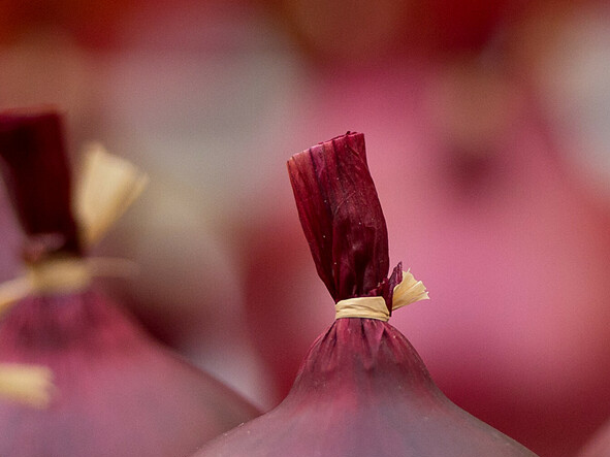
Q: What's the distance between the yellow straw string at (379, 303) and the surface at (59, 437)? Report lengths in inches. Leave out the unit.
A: 2.6
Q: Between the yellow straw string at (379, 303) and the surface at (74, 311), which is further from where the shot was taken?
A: surface at (74, 311)
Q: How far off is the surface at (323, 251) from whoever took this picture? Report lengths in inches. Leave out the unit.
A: 11.3
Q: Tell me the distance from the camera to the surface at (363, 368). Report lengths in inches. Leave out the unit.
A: 11.1
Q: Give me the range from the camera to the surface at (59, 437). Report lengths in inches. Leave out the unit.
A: 12.3
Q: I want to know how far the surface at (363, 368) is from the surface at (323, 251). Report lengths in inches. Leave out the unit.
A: 0.8
